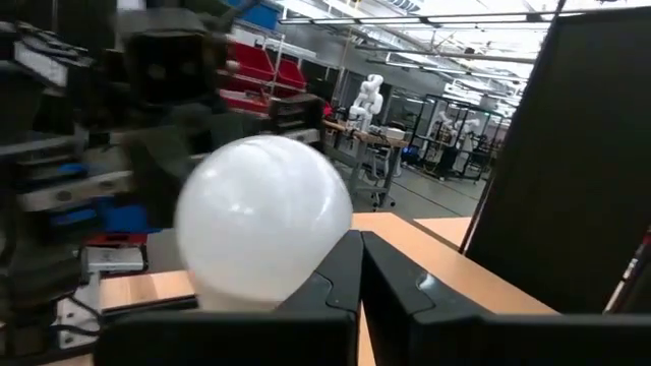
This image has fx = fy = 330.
Comparing the spot at pixel <456, 227> with the spot at pixel <438, 74>, the nearer to the camera is the spot at pixel <456, 227>.
In camera coordinates, the spot at pixel <460, 102> has a depth of 572.7 cm.
The spot at pixel <535, 142> appears at a camera distance of 109.3 cm.
